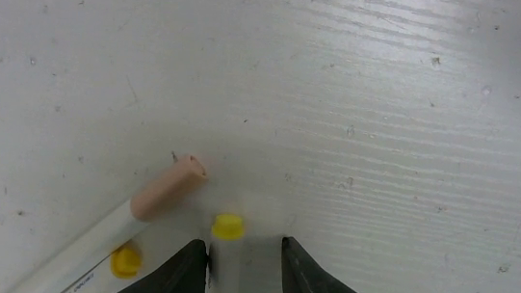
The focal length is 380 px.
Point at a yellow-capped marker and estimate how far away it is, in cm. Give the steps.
Position in the image: (125, 261)
Endpoints: (126, 244), (126, 278)
Size in pixels = 278 - 244 = 34 px
True size ≈ 1.4 cm
Distance from the camera = focal length × true size / size in pixels = 380 × 1.4 / 34 = 15.6 cm
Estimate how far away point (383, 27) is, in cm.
12.9
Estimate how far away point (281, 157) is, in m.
0.14
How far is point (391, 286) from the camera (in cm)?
15.0
